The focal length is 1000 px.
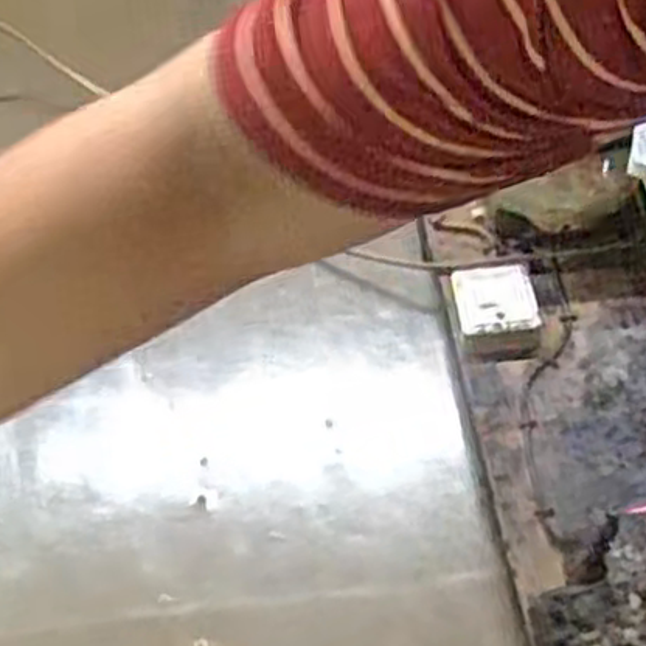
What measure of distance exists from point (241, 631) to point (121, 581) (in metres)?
0.073

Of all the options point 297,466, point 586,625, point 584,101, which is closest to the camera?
point 584,101

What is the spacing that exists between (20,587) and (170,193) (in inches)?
12.57

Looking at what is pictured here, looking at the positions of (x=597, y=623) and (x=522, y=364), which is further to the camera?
(x=522, y=364)

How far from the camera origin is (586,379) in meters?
0.573

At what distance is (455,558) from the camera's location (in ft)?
1.807

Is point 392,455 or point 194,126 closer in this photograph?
point 194,126

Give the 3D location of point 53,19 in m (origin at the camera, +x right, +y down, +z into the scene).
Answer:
(-0.287, -0.324, 1.043)

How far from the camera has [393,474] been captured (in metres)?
0.587

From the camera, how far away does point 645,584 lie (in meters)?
0.500

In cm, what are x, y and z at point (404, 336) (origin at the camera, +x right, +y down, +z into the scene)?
(5.1, 0.8, 62.4)

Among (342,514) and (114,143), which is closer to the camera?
(114,143)

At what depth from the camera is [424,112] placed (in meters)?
0.280

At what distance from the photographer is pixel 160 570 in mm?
556

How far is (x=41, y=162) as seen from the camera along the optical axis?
1.039ft

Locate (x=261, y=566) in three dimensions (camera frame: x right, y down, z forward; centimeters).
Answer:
(-3.3, 13.2, 55.7)

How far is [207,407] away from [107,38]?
2.062 feet

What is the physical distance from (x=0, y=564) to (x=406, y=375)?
256 mm

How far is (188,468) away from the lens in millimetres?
587

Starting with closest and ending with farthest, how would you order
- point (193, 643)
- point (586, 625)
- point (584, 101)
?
point (584, 101)
point (586, 625)
point (193, 643)

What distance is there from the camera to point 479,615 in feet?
1.746

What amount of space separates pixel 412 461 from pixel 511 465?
65 millimetres

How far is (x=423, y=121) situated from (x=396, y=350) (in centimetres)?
34.8
